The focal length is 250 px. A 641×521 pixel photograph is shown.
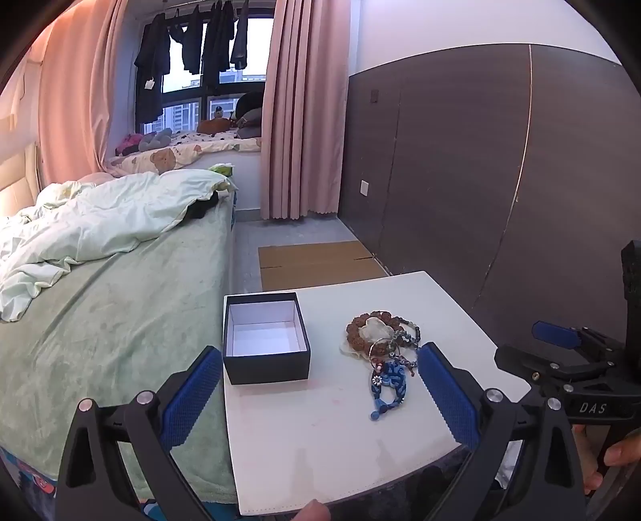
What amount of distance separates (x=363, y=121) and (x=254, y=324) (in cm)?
150.3

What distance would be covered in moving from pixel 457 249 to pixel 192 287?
2.909 ft

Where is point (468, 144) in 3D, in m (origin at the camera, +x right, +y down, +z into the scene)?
(0.536, -0.472, 0.680)

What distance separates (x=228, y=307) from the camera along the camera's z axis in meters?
0.337

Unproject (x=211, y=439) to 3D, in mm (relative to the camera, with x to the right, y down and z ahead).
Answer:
(-128, 194, 222)

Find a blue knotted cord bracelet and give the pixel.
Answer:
(391, 381)

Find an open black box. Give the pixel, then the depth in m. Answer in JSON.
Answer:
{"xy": [265, 366], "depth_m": 0.275}

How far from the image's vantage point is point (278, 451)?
0.218 m

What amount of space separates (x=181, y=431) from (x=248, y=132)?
6.356 ft

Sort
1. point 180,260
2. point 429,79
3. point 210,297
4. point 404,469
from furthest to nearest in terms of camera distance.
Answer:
point 429,79, point 180,260, point 210,297, point 404,469

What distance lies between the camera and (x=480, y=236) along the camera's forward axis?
721 millimetres

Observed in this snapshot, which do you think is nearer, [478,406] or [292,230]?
[478,406]

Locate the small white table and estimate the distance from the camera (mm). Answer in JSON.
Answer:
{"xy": [320, 440], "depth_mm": 235}

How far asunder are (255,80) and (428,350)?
9.088 feet

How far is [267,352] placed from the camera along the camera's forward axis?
0.336 metres

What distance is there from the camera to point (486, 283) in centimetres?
71.7

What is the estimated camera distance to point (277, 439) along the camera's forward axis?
23.3cm

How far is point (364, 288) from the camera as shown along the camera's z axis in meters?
0.487

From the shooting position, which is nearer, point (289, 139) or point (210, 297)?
point (210, 297)

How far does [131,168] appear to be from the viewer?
1309mm
